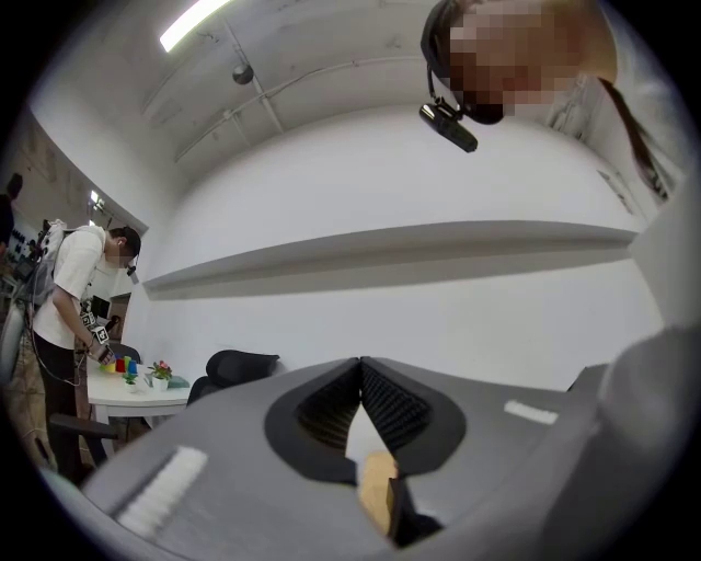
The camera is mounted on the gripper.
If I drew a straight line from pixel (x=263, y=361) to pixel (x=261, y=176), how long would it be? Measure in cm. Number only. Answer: 109.4
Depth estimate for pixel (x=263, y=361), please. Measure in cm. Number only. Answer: 51.0
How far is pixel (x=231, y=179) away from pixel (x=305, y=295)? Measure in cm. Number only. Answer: 128.2
